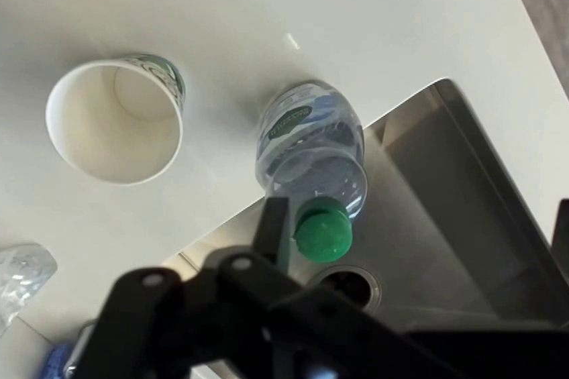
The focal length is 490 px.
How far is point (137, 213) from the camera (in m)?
0.485
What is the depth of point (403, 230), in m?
0.731
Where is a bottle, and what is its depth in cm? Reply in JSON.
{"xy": [310, 121], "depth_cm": 34.4}
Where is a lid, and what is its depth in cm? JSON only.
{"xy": [323, 235], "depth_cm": 25.2}
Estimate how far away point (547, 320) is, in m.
0.822
